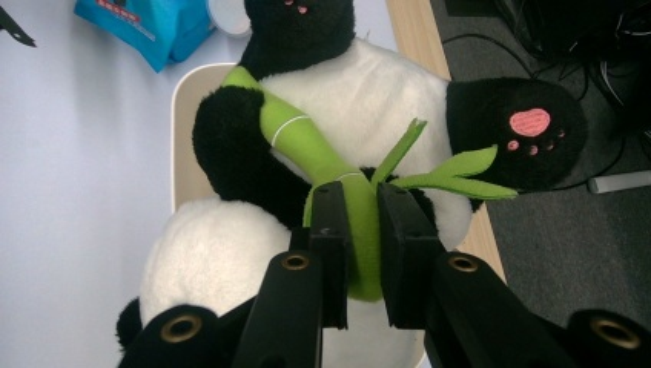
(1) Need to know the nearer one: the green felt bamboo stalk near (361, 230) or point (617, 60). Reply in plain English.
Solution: Looking at the green felt bamboo stalk near (361, 230) and point (617, 60), what sits nearer the lens is the green felt bamboo stalk near (361, 230).
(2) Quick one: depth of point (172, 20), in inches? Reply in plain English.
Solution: The range from the camera to point (172, 20) is 13.6 in.
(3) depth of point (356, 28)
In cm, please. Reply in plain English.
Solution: The z-distance from the camera to point (356, 28) is 47.6 cm.
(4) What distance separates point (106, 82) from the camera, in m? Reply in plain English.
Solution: Point (106, 82) lies at roughly 0.381 m from the camera.
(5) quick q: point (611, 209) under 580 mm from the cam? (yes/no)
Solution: no
